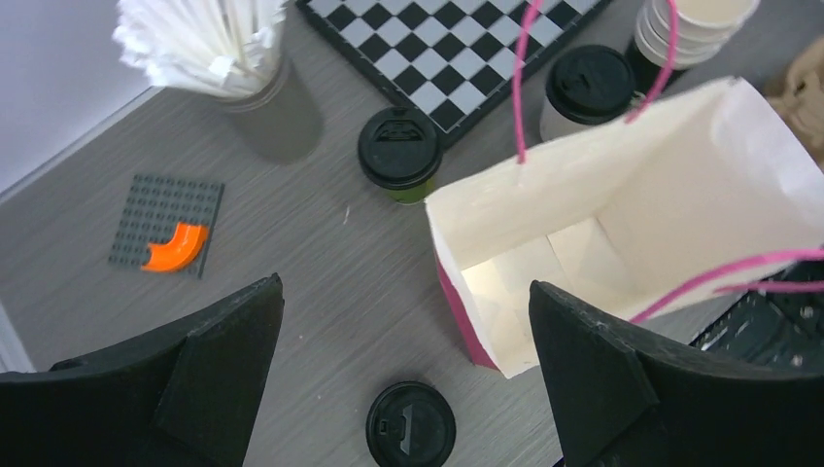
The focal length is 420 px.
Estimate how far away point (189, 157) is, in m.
0.576
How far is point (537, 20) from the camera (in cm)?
56.2
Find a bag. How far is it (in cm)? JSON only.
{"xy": [642, 201], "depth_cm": 39.1}
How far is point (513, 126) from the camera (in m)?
0.550
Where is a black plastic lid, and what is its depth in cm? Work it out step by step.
Position in the image: (591, 82)
Endpoints: (550, 70), (631, 98)
Span in the image = sqrt((631 - 550)^2 + (98 - 70)^2) = 86 px
True span: about 8.5 cm
Depth = focal length * true span / span in the image = 420 * 8.5 / 86 = 41.5 cm
